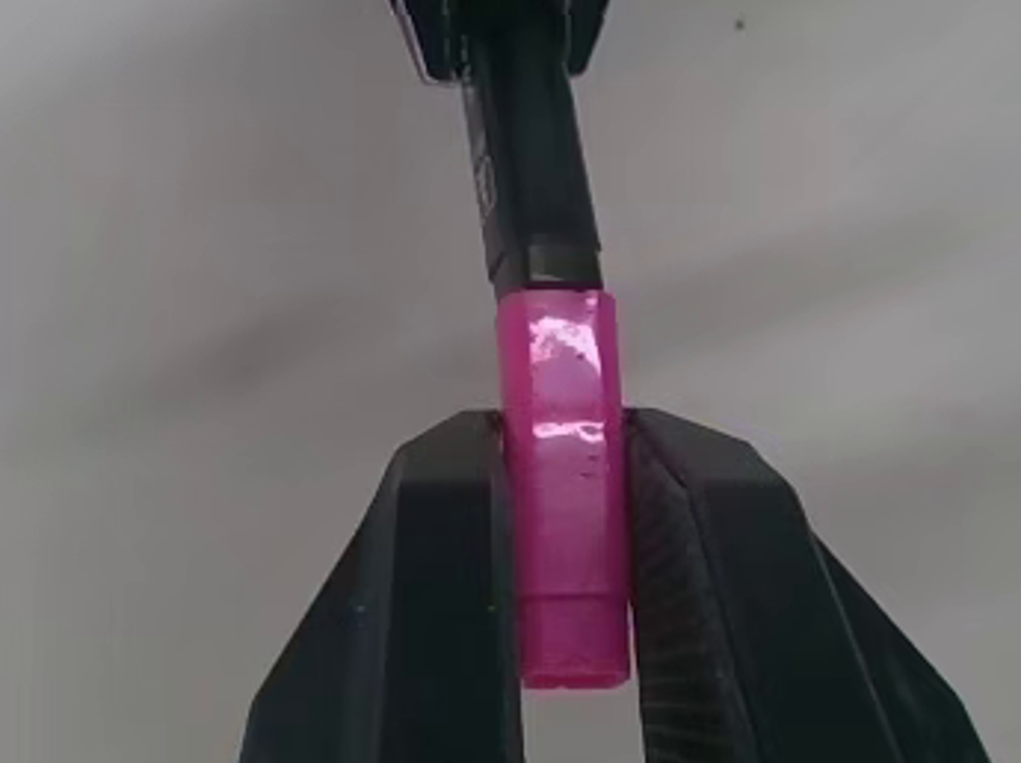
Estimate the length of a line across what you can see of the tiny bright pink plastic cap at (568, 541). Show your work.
Actual size ≈ 3.2 cm
Endpoints: (554, 289), (577, 688)
Size in pixels = √((577 - 554)² + (688 - 289)²) = 400 px
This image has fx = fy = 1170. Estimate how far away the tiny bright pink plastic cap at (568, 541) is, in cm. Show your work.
Depth = focal length · actual size / size in pixels = 1170 · 3.2 / 400 = 9.4 cm
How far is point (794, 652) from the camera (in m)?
0.066
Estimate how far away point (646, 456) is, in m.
0.088
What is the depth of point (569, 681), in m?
0.091
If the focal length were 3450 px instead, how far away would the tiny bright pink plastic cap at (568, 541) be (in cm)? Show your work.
Depth = focal length · actual size / size in pixels = 3450 · 3.2 / 400 = 27.6 cm
